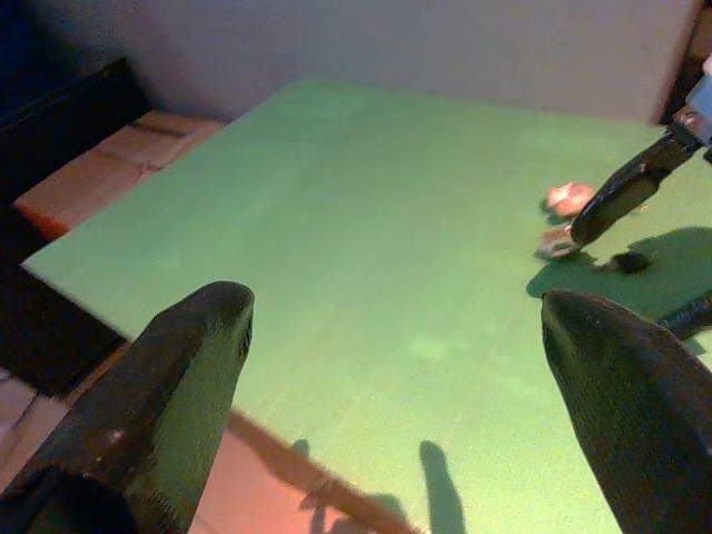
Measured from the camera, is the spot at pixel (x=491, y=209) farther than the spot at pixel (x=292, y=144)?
Nope.
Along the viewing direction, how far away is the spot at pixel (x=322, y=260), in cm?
38 cm.
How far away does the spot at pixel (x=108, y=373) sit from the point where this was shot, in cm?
6 cm.
